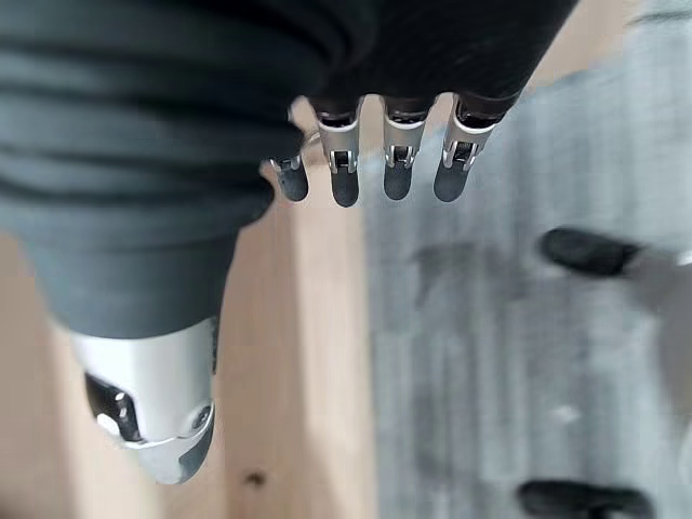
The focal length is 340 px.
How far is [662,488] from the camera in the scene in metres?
0.486

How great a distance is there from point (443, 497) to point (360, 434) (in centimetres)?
18.5

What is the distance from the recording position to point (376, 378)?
670 millimetres

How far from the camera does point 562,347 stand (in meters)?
0.538

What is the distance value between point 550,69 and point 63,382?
696 mm

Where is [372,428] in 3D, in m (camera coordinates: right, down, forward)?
(0.086, 0.302, 0.671)

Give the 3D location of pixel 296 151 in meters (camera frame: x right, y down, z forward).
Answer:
(-0.007, -0.026, 0.073)

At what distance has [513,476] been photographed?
22.47 inches

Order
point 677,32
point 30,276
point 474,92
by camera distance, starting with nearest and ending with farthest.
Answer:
point 474,92, point 30,276, point 677,32

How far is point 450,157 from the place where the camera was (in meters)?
0.152

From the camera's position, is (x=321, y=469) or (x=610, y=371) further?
(x=321, y=469)

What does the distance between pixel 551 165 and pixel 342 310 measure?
1.357 feet

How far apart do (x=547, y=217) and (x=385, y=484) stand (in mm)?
566

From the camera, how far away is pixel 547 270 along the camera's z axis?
544mm

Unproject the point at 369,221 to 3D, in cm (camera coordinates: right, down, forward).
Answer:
(7.9, -10.5, 66.6)

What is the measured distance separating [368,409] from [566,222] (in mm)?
467

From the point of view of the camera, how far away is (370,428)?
2.167 ft

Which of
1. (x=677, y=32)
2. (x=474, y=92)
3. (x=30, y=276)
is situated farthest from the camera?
(x=677, y=32)

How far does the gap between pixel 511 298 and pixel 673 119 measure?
332 mm

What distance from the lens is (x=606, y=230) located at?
1.676 feet

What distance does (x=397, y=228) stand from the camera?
2.115ft

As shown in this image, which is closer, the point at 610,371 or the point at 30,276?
the point at 30,276
